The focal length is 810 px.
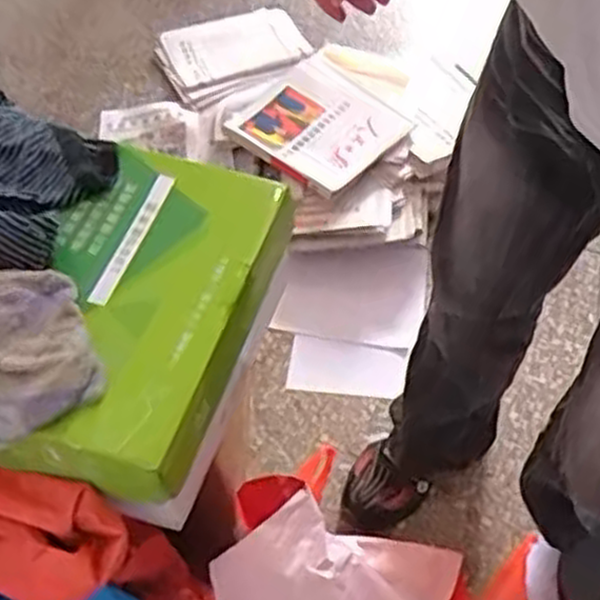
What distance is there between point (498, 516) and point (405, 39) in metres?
1.008

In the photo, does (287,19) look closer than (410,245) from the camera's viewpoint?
No

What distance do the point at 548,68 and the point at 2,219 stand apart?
48.4 cm

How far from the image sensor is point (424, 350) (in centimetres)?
103.3

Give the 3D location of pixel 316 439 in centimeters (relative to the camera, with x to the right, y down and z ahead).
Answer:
(2.7, 21.0, 123.3)

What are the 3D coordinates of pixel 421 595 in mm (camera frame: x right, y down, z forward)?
(154, 369, 1018)

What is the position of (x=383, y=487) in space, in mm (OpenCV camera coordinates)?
(117, 259, 1120)

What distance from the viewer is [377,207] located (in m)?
1.349

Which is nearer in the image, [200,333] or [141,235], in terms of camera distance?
[200,333]

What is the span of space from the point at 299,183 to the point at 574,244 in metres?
0.699

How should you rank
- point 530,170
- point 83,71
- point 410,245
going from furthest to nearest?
point 83,71 → point 410,245 → point 530,170

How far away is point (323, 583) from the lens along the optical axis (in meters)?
0.777

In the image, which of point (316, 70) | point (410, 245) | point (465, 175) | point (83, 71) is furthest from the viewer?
point (83, 71)

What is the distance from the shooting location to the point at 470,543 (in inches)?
44.66

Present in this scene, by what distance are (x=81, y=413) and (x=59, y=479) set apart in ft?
0.214

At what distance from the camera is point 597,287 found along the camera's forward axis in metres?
1.321

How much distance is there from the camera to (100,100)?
169.2cm

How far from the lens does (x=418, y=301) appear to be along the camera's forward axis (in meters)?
1.320

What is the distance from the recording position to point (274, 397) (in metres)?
1.278

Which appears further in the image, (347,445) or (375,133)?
(375,133)

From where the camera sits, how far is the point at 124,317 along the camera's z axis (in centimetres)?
74.0

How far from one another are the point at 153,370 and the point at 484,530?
645 millimetres

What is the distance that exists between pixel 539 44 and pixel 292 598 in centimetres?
54.1
